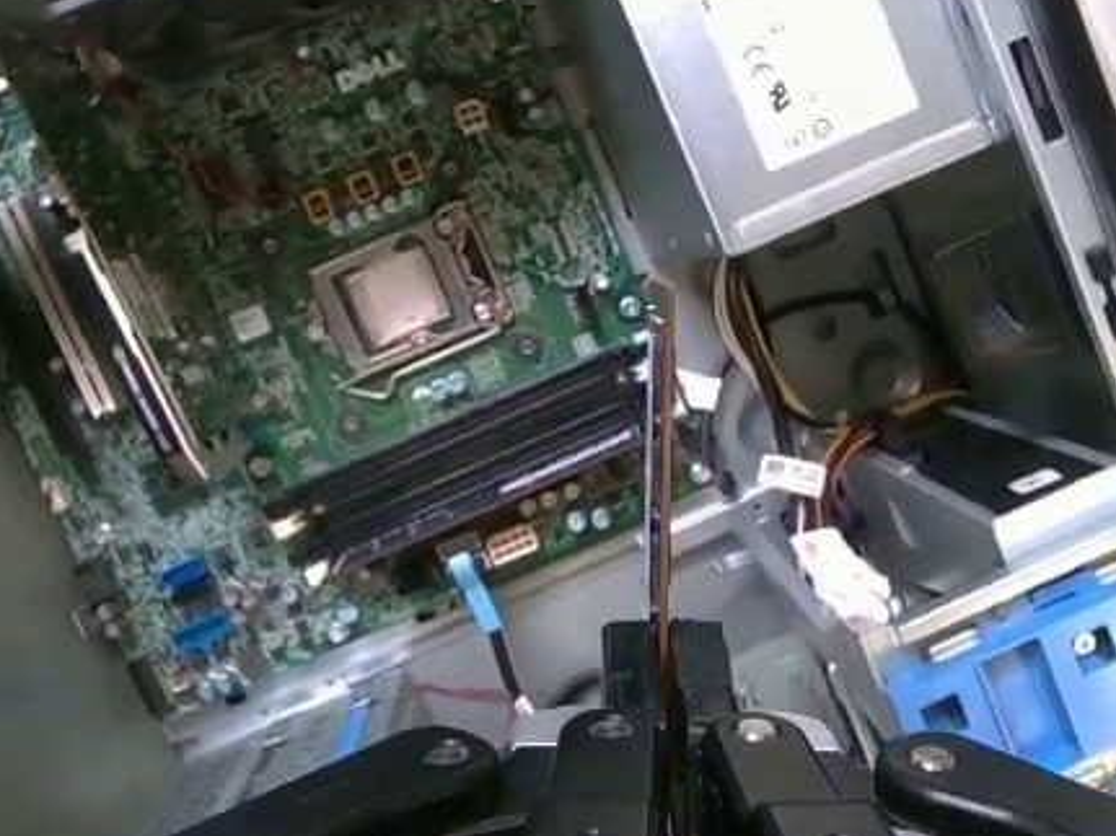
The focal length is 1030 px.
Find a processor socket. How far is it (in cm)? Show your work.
Location: (418, 296)
Edges: (334, 340), (494, 265)
Size in the image = sqrt((494 - 334)^2 + (340 - 265)^2) = 177 px
Actual size ≈ 6.8 cm
Distance = focal length * actual size / size in the image = 1030 * 6.8 / 177 = 39.6 cm
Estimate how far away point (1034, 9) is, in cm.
25.0
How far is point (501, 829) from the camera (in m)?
0.107
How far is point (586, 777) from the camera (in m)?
0.106
